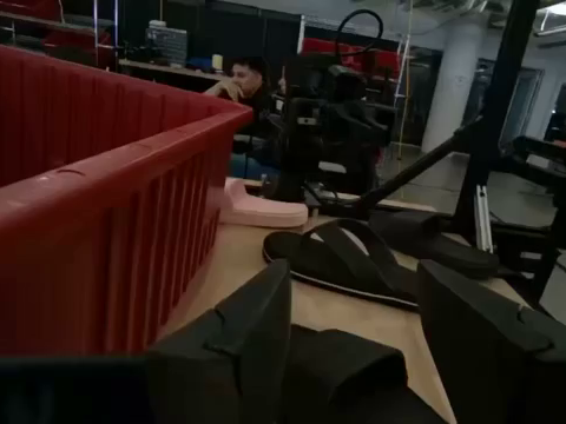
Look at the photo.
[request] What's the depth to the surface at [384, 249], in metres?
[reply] 0.52
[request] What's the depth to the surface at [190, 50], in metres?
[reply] 4.53
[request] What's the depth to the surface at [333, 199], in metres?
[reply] 0.80
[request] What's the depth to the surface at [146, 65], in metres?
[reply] 4.33
